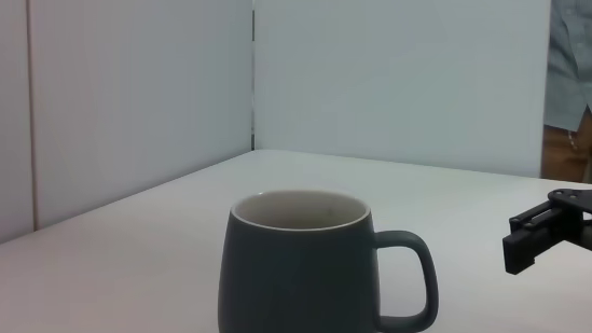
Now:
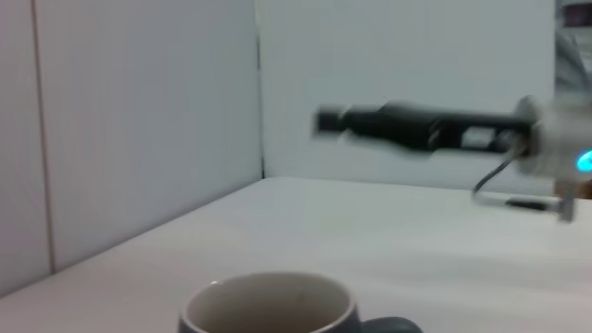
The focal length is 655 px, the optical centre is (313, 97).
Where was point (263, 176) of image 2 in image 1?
[253, 148]
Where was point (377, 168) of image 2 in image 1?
[368, 145]
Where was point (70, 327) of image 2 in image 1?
[50, 281]
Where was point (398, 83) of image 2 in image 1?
[393, 60]
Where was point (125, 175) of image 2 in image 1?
[113, 137]
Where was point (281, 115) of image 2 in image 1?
[275, 88]
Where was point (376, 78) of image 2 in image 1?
[371, 54]
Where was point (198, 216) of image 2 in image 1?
[186, 183]
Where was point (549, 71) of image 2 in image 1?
[544, 54]
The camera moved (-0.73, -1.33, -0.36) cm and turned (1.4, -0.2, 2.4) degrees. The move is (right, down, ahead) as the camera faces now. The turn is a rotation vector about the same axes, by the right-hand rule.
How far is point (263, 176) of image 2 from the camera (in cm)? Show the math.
Match in image 1: (253, 148)
Lens distortion: small
Without the rotation = (253, 148) rotated by (-1.4, 0.2, -2.4) degrees = (258, 167)
Shift in y = 167 - 176 = -9 px, too small to triangulate
Estimated depth ≈ 96.6 cm
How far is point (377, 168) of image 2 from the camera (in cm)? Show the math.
Match in image 1: (368, 145)
Lens distortion: small
Without the rotation = (368, 145) rotated by (-1.4, 0.2, -2.4) degrees = (373, 159)
Shift in y = 159 - 168 = -9 px, too small to triangulate
Estimated depth ≈ 91.5 cm
